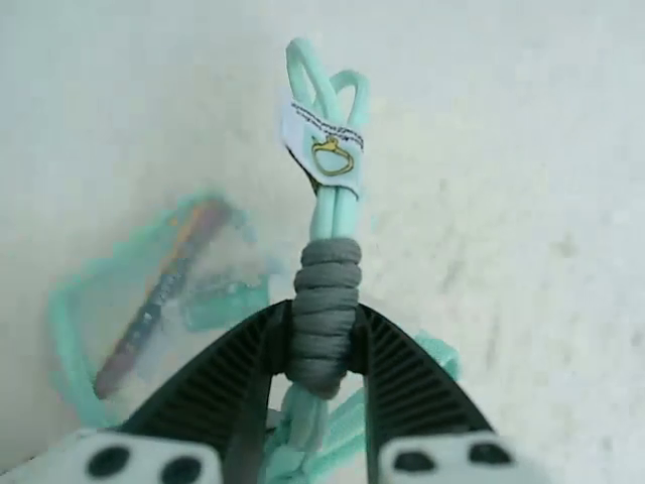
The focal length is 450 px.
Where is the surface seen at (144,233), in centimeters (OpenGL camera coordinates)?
(-12.8, 0.6, -31.1)

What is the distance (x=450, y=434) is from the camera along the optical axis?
0.083 metres

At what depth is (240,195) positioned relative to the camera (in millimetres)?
308

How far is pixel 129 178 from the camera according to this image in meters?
0.315

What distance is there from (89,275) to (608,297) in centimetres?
34.0

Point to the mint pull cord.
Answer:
(346, 214)

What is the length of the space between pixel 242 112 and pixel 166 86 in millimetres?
57

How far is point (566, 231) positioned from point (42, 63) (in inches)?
14.79

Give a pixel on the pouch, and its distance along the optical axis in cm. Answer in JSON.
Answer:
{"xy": [91, 301], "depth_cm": 31.1}

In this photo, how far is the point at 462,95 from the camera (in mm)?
296

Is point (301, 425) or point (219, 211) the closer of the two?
point (301, 425)

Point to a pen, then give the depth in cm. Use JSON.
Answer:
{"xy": [167, 287], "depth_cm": 30.7}

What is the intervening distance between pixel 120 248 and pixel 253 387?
0.249 meters

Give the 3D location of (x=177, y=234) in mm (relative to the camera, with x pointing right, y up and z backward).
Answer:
(-104, 5, -309)

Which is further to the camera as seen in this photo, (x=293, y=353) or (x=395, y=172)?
(x=395, y=172)

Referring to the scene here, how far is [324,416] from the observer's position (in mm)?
135

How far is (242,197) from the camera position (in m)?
0.308

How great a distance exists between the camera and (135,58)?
12.48 inches

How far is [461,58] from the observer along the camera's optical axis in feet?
0.970
